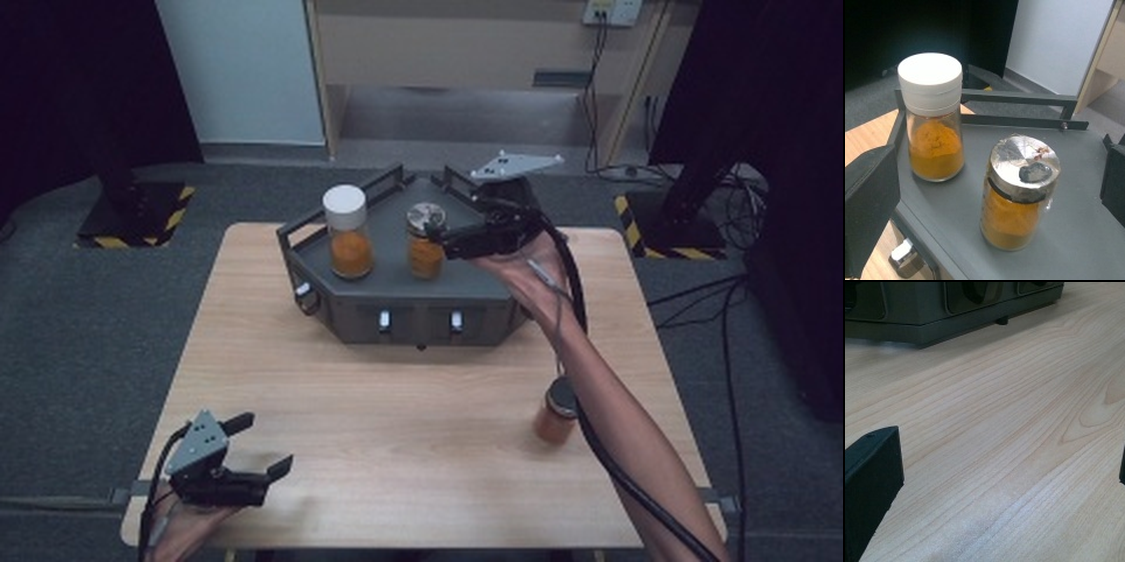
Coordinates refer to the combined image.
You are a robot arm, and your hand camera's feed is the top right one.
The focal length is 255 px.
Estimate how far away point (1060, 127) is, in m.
0.376
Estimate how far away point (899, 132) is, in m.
0.336
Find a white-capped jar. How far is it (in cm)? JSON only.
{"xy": [932, 117], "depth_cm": 23.6}
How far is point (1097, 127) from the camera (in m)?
1.740
